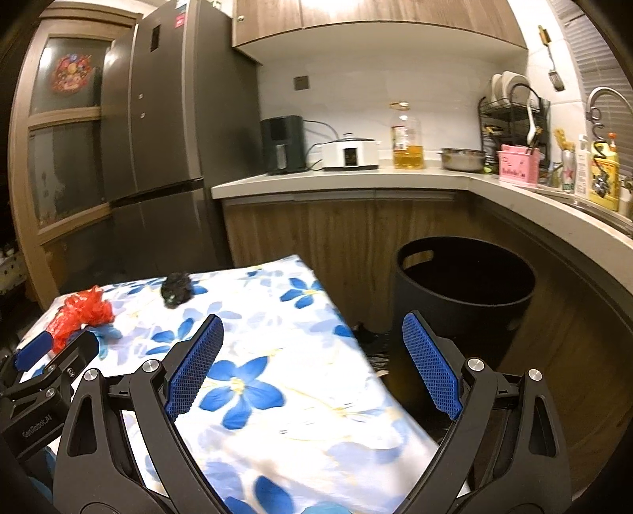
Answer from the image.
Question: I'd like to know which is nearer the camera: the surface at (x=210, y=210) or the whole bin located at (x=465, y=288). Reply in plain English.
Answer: the whole bin located at (x=465, y=288)

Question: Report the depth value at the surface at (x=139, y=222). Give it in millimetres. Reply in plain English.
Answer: About 920 millimetres.

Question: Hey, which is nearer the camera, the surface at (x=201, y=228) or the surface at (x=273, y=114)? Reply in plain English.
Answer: That's the surface at (x=201, y=228).

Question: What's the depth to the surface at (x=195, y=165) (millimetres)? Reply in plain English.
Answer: It's 797 millimetres away.

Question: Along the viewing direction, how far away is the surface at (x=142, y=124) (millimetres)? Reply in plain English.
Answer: The depth is 725 millimetres.

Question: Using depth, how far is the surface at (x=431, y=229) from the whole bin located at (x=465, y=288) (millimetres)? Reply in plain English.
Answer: roughly 447 millimetres

